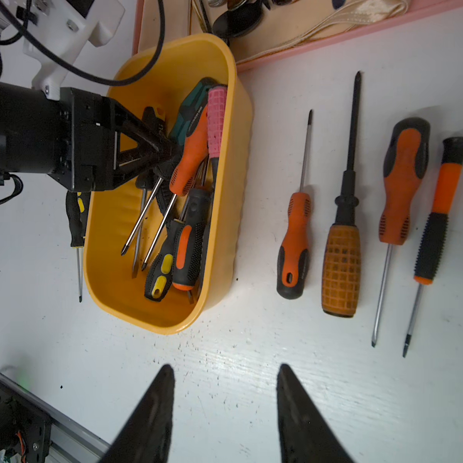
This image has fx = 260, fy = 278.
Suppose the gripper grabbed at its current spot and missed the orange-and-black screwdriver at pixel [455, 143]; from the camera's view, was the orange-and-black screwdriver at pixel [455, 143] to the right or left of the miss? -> right
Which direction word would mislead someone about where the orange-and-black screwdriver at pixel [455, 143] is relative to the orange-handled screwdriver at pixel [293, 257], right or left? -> left
